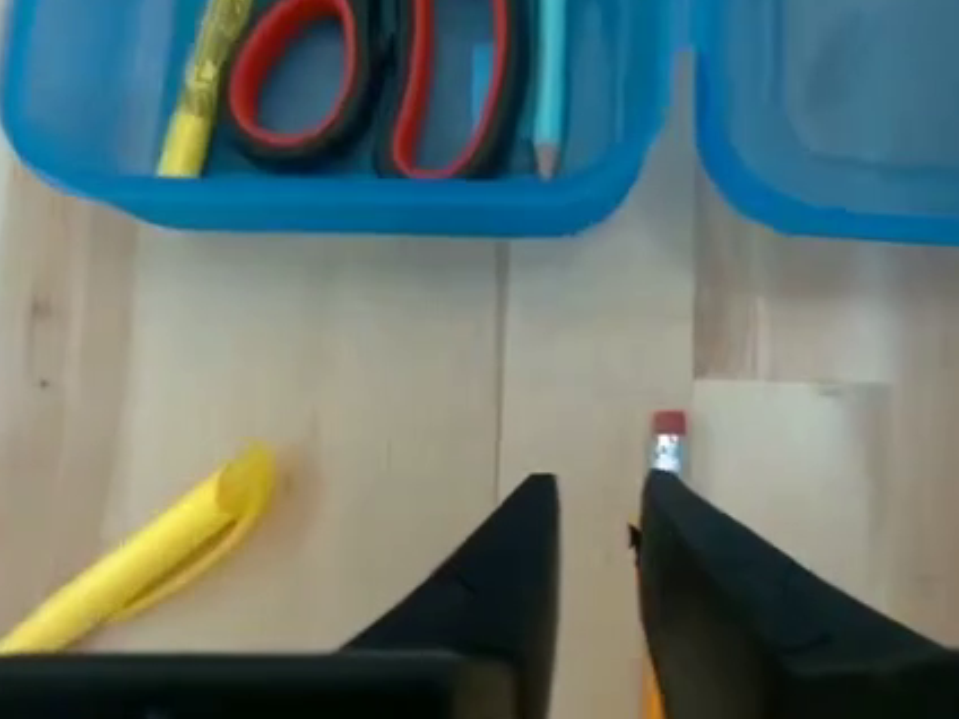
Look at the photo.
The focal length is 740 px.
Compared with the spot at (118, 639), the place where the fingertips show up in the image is higher.
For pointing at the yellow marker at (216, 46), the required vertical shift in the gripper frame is up.
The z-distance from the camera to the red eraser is 16.6 centimetres.
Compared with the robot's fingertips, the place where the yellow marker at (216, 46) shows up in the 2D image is higher.
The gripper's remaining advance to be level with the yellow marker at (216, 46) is 10.0 centimetres.
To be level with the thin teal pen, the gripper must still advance 9.3 centimetres.
